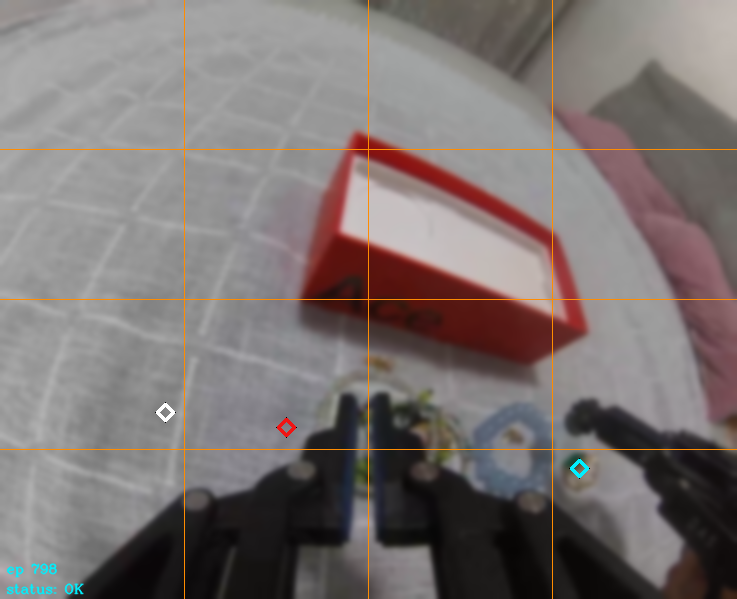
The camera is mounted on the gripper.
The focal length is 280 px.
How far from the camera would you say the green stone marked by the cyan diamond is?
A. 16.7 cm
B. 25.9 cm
A
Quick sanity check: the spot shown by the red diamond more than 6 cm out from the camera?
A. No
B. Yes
B
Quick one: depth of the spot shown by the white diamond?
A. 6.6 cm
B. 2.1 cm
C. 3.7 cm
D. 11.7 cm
D
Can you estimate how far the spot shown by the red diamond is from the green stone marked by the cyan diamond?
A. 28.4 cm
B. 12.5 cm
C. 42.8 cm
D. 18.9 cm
D
